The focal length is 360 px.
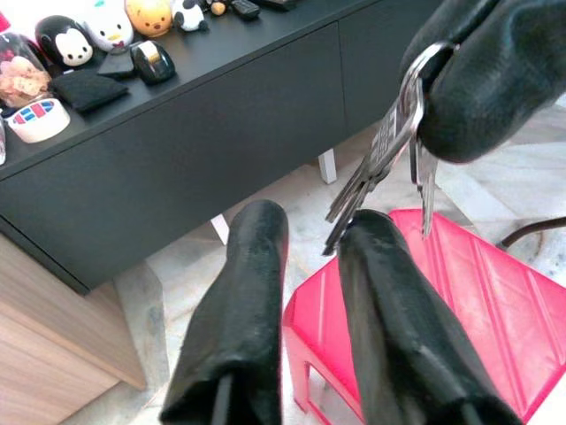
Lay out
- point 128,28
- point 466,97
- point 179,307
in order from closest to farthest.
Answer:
point 466,97 → point 128,28 → point 179,307

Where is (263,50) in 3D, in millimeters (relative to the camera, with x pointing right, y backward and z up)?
(-46, -729, 328)

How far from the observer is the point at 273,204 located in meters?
0.106

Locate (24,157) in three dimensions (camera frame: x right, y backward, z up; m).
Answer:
(-0.441, -0.599, 0.092)

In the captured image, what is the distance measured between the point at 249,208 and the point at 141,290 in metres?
1.082

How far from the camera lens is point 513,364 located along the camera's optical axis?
0.362 metres

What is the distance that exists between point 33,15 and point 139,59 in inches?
14.56

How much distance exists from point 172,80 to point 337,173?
691 millimetres

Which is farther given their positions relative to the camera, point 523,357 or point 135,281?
point 135,281

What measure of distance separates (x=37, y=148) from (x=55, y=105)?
0.084 meters

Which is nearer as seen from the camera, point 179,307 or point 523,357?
point 523,357

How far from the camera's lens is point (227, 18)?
0.870 meters

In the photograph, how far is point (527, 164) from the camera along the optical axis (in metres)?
1.119

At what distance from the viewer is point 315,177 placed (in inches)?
49.35

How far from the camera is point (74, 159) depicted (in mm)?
641

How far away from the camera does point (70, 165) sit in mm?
642

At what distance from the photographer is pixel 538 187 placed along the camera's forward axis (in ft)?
3.447

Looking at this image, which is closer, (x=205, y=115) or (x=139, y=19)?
(x=205, y=115)

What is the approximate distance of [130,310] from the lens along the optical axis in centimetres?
103.2

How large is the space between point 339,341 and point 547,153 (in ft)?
3.607

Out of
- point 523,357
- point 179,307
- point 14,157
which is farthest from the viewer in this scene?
point 179,307

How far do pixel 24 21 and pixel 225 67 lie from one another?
1.700ft

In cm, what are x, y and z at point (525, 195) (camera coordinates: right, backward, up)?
(69.6, -103.9, 4.9)
